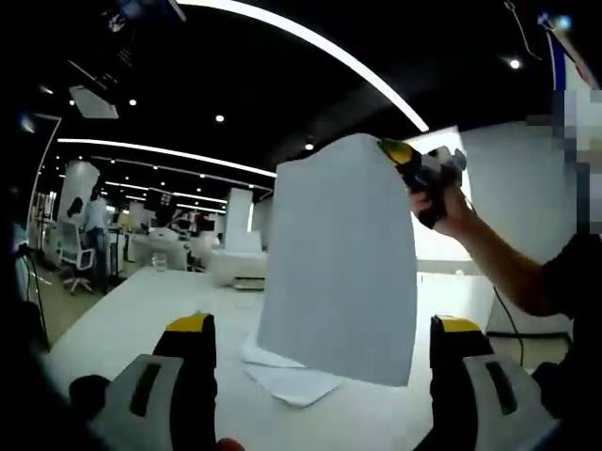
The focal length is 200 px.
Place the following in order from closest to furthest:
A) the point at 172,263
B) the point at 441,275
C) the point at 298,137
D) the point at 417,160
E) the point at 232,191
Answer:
the point at 417,160 → the point at 172,263 → the point at 441,275 → the point at 298,137 → the point at 232,191

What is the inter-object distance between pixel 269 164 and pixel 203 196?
8.830 ft

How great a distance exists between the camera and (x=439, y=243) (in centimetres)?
218.3

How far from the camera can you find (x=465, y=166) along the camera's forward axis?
0.282 metres

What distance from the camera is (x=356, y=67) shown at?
51.88 inches

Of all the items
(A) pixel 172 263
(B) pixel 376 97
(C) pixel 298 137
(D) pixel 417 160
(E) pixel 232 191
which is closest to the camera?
(D) pixel 417 160

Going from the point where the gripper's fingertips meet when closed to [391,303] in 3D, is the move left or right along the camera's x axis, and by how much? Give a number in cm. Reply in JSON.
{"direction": "right", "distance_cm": 6.3}

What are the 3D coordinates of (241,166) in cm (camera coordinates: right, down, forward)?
(-168.4, -133.4, 403.9)

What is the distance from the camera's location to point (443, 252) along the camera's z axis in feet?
6.959

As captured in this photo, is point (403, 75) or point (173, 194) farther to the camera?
point (173, 194)

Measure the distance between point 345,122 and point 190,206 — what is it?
508.5 centimetres

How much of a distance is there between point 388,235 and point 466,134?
9.143 ft

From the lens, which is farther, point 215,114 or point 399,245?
point 215,114

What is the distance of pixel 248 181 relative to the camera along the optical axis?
5408mm

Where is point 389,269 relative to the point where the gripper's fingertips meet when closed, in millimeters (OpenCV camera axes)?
(64, -14, 34)

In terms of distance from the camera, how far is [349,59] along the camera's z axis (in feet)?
4.057

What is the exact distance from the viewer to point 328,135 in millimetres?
3203

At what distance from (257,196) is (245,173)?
1492 millimetres

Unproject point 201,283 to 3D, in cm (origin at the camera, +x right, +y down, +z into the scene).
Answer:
(-51.6, 25.3, 75.3)

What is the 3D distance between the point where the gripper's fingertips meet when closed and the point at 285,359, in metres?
0.260

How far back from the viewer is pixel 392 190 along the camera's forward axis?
190mm

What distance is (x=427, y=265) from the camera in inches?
89.60

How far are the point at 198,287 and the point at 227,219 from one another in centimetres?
524.9

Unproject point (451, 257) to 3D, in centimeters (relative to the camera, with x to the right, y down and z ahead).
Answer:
(166.1, 38.4, 201.5)

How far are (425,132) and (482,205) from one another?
4.570ft

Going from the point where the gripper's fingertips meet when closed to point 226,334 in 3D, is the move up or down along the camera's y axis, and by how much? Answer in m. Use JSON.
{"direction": "down", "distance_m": 0.184}
